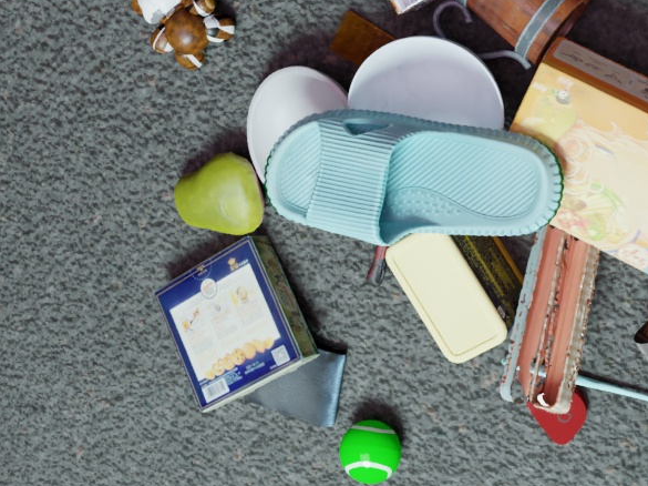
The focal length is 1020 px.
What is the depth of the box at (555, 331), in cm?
93.5
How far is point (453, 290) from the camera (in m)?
0.935
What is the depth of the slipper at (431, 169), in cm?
88.8
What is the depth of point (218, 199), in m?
1.049
